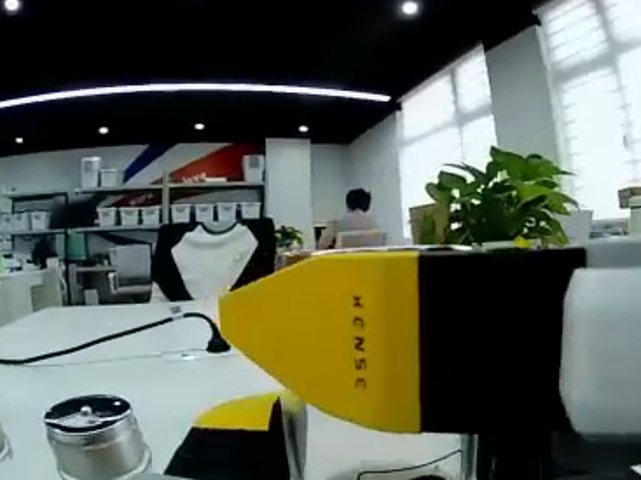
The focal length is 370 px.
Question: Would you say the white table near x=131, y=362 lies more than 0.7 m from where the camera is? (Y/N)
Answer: N

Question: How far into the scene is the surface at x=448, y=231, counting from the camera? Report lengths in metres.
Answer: 0.89

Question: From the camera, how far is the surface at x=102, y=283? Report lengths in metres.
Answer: 4.42

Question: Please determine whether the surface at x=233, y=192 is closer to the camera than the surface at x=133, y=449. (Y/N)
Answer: N

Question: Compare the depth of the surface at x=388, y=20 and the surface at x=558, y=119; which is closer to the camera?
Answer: surface at x=558, y=119

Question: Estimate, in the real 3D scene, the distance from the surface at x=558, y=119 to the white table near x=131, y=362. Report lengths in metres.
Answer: 2.76

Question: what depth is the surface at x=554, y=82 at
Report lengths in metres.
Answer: 2.11

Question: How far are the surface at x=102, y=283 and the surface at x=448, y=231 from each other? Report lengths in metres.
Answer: 4.93

